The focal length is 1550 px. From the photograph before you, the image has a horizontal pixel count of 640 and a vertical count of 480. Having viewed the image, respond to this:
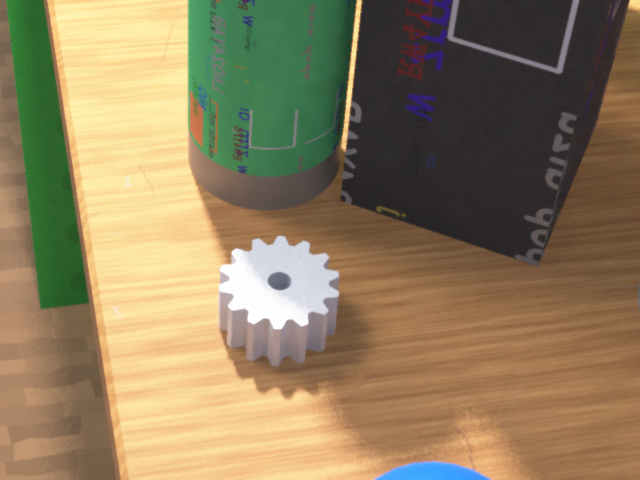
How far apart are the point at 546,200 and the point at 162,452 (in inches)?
5.15

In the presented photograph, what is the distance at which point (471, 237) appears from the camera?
0.467m

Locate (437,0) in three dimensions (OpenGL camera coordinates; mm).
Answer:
(31, 63, -410)

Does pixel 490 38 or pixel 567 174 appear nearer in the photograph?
pixel 490 38

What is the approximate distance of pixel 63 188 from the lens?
3.788 ft

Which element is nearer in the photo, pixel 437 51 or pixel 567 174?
pixel 437 51

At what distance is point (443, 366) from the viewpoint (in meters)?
0.438

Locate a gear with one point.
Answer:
[278, 300]

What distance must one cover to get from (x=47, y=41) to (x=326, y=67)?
2.106ft

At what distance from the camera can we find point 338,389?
0.431 metres

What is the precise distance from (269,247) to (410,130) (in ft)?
0.173

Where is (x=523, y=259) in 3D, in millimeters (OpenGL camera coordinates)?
(61, -6, -465)

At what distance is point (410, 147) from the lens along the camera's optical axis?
451 millimetres

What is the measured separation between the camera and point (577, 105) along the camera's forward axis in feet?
1.366

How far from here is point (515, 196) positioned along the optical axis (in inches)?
17.66

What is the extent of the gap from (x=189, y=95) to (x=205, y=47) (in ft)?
0.095

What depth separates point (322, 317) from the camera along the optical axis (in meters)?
0.428

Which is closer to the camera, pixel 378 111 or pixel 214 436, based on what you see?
pixel 214 436
